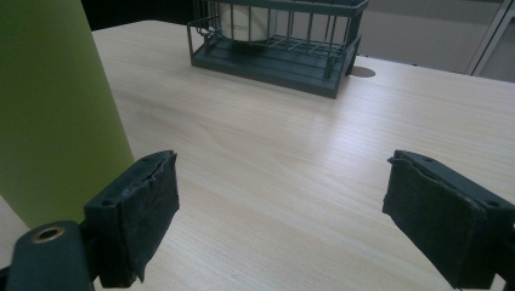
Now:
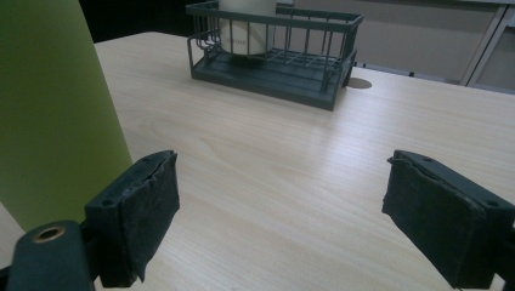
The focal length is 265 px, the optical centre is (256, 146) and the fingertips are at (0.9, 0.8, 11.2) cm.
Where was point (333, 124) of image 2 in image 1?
[336, 112]
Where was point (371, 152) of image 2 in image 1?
[374, 139]
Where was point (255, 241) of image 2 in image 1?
[256, 228]
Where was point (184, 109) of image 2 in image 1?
[184, 97]
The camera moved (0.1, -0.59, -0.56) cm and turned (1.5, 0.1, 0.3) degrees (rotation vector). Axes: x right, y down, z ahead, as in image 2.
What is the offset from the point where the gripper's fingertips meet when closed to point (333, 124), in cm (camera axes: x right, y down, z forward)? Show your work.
Match in image 1: (336, 112)
Lens distortion: small
With the camera's turn undone = (336, 112) rotated by (-1.5, -0.1, -0.3) degrees = (335, 119)
Parallax in y = 119 - 124 = -5 px, too small to triangulate
Depth by eye ≈ 31.2 cm
Right of the camera = (x - centre x) × depth / focal length = (333 - 256) × 31.2 / 265 = 9.1 cm
Down from the camera = (y - centre y) × depth / focal length = (124 - 146) × 31.2 / 265 = -2.6 cm
From the fingertips = (right, down, depth) - fingertips = (9.1, -2.6, 31.2) - (0.9, 0.8, 11.2) = (8.2, -3.4, 20.0) cm
Would the fingertips close on that exact spot? no
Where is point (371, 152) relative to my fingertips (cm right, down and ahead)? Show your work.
Match in image 1: (374, 139)
Lens distortion: small
With the camera's turn undone = (374, 139) rotated by (-1.5, -0.1, -0.3) degrees = (373, 145)
Parallax in y = 145 - 152 = -7 px, too small to triangulate
Depth by eye ≈ 26.8 cm
Right of the camera = (x - centre x) × depth / focal length = (371 - 256) × 26.8 / 265 = 11.6 cm
Down from the camera = (y - centre y) × depth / focal length = (152 - 146) × 26.8 / 265 = 0.6 cm
From the fingertips = (right, down, depth) - fingertips = (11.6, 0.6, 26.8) - (0.9, 0.8, 11.2) = (10.7, -0.2, 15.6) cm
Would the fingertips close on that exact spot? no
